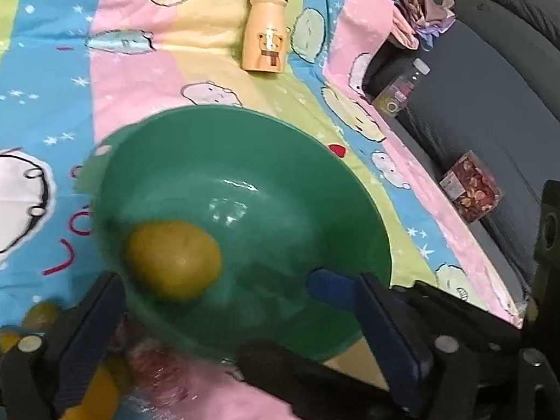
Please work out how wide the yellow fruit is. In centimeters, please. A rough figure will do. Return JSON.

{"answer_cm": 6}

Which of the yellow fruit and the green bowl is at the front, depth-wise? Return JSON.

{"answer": "yellow fruit"}

